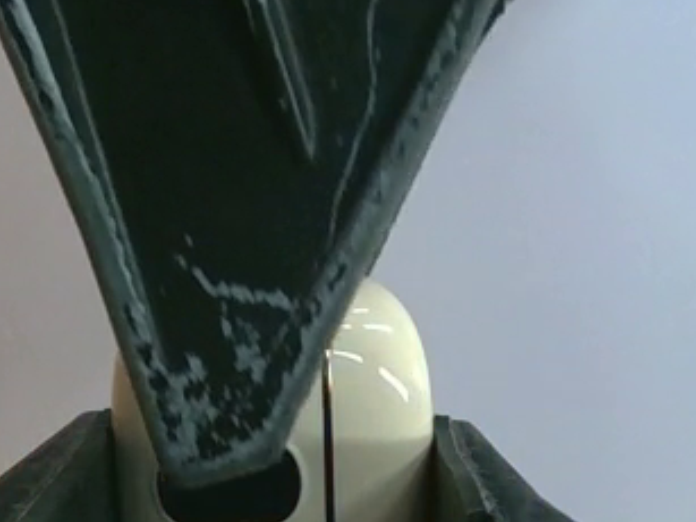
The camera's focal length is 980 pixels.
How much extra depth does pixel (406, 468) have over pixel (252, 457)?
2.4 centimetres
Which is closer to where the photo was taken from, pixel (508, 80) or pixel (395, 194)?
pixel (395, 194)
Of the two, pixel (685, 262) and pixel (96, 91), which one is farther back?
pixel (685, 262)
